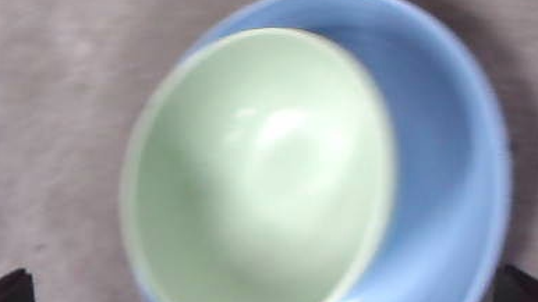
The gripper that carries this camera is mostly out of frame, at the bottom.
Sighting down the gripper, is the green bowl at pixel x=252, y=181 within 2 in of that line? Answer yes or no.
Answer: No.
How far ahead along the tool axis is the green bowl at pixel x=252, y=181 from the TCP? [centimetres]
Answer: 20.1 cm.
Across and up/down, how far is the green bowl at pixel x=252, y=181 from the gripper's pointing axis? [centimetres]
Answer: 0.6 cm to the left, 7.2 cm down.
